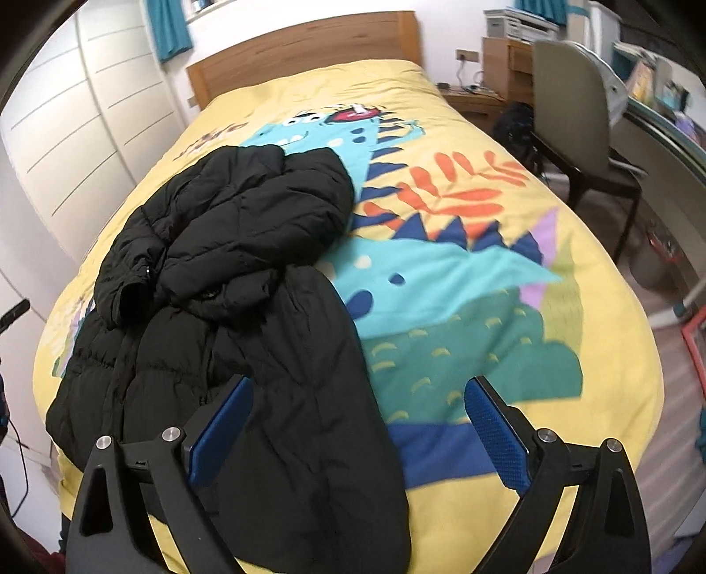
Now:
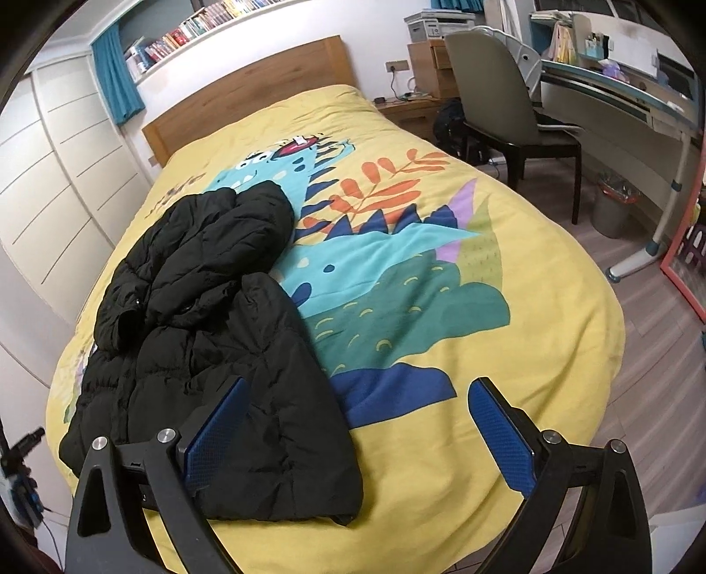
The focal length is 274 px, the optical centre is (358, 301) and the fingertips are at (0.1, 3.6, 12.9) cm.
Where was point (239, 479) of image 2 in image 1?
[278, 540]
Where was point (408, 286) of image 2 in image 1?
[490, 329]
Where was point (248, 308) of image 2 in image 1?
[294, 318]
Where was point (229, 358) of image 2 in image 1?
[261, 377]
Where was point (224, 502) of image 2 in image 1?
[256, 553]
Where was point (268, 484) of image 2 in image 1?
[310, 550]
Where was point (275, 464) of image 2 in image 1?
[321, 530]
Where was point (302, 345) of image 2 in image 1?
[358, 377]
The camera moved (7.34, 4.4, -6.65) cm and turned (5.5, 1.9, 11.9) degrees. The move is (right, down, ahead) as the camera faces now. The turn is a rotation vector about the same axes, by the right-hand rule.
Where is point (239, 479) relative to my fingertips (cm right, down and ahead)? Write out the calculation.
Match in image 1: (278, 540)
Lens distortion: too large to triangulate
Estimated depth: about 18.6 cm
Right of the camera: about -10.5 cm
Down from the camera: about 15.7 cm
Offset = (right, down, depth) - fingertips = (-10.5, 15.7, 18.6) - (0.1, 3.6, 12.9) = (-10.6, 12.1, 5.7) cm
Between the fingers? no
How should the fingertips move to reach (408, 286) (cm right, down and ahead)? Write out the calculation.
Match in image 1: (490, 329)
Lens distortion: too large to triangulate
Estimated depth: about 32.7 cm
Right of the camera = (x - centre x) * depth / focal length = (408 - 358) * 32.7 / 274 = 6.0 cm
Down from the camera = (y - centre y) * depth / focal length = (286 - 301) * 32.7 / 274 = -1.8 cm
Offset = (right, down, depth) - fingertips = (6.0, -1.8, 32.7) - (0.1, 3.6, 12.9) = (5.9, -5.4, 19.8) cm
Between the fingers? no
